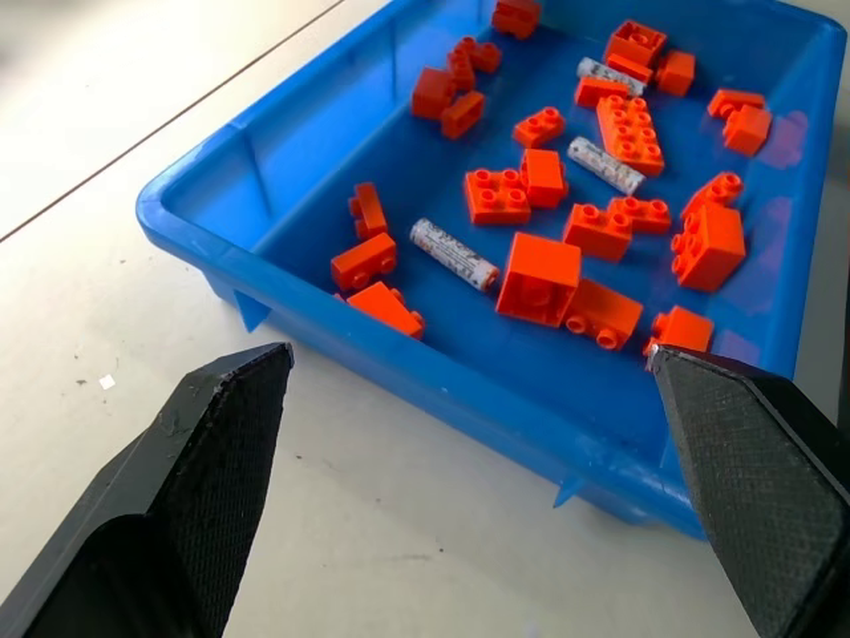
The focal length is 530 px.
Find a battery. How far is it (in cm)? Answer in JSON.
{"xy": [458, 258], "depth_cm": 24.1}
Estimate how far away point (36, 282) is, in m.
0.224
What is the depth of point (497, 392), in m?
0.160
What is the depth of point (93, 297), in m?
0.227
